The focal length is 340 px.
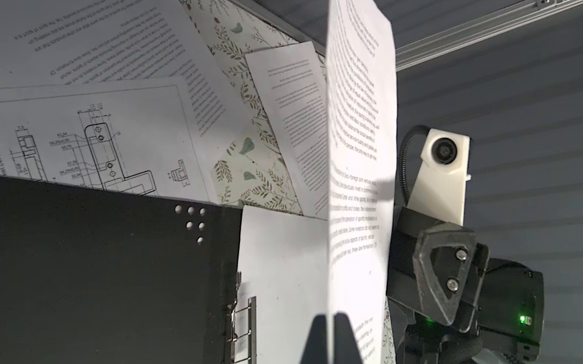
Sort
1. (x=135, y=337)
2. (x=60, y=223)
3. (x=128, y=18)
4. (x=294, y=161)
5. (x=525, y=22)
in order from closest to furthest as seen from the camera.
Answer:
1. (x=60, y=223)
2. (x=135, y=337)
3. (x=128, y=18)
4. (x=294, y=161)
5. (x=525, y=22)

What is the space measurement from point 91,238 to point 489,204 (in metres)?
0.680

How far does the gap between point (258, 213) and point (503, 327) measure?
301mm

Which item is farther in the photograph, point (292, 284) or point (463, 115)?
point (463, 115)

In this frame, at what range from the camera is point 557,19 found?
0.578m

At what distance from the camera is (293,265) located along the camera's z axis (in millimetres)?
514

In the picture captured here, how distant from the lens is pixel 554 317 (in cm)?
60.2

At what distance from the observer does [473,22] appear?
65.5 cm

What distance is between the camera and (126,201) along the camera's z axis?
1.113 feet

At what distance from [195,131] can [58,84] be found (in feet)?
0.448

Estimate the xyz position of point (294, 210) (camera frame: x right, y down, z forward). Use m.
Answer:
(0.009, 0.038, 0.538)

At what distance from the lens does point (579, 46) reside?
1.833ft

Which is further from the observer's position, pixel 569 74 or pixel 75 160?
pixel 569 74

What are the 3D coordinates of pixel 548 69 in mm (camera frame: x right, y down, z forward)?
(508, -207, 592)

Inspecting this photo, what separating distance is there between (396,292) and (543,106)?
57.4 cm

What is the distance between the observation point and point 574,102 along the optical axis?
0.568m

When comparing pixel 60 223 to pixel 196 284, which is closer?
pixel 60 223

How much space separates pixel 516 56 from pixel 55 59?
2.480ft

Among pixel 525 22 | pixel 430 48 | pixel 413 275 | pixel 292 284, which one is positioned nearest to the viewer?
pixel 413 275

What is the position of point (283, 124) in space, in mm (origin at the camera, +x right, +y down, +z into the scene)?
(-10, -89, 542)

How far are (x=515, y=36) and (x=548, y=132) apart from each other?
7.86 inches

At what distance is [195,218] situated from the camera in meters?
0.393

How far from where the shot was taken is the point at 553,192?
595 mm
